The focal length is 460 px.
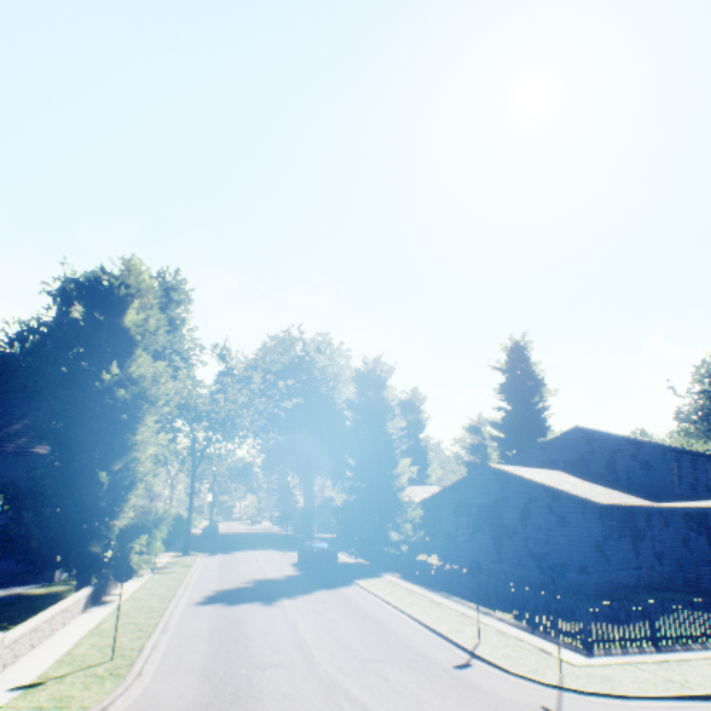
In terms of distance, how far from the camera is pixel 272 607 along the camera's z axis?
17441 millimetres

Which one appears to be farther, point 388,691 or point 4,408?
point 4,408

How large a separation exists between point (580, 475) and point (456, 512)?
31.2 ft

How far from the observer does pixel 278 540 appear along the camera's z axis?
53.2 meters

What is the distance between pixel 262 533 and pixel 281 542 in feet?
59.9

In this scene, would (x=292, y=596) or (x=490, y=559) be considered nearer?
(x=292, y=596)

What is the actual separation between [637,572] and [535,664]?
55.4 ft

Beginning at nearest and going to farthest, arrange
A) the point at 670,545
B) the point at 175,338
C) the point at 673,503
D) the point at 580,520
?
the point at 580,520
the point at 673,503
the point at 670,545
the point at 175,338

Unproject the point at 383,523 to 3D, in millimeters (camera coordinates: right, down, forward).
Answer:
(2047, 12462, 32462)

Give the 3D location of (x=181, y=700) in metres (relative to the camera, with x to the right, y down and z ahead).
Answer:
(-3.58, 7.13, 8.73)

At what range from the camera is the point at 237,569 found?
28133 millimetres

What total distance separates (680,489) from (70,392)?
118 ft

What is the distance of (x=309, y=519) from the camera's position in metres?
68.1

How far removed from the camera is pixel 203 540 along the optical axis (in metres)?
49.6

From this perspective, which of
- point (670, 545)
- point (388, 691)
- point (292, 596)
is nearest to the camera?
point (388, 691)

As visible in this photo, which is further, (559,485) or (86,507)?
(559,485)

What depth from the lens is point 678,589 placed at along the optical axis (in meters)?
24.5

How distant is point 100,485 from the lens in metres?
17.9

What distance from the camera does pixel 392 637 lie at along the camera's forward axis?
541 inches

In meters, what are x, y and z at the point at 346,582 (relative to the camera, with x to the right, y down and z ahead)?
(-0.50, 12.67, 24.28)

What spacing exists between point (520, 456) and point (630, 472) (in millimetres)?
8089

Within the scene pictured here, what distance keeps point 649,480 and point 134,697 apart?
31311 mm

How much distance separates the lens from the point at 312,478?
70688 millimetres
